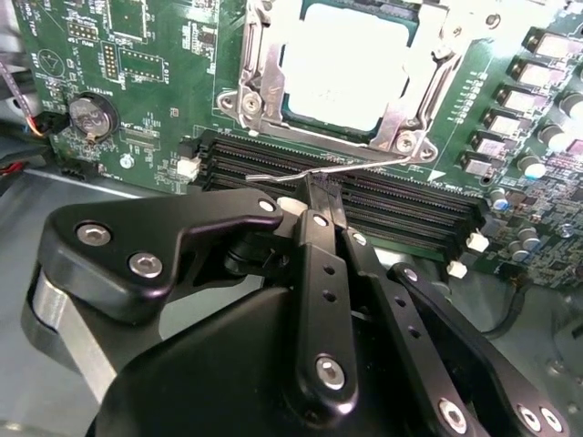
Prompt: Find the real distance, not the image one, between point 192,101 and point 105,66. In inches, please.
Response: About 1.7 in, straight-line.

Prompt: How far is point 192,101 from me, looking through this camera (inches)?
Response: About 6.6 in from the camera.

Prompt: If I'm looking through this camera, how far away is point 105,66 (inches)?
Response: Roughly 6.4 in.

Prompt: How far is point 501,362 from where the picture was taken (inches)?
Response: It's 3.6 in away.

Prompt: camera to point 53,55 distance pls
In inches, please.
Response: Roughly 6.4 in from the viewpoint.

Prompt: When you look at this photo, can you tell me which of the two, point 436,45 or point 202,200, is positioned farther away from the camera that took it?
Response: I think point 436,45.

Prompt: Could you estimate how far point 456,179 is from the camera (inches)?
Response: Around 6.7 in.

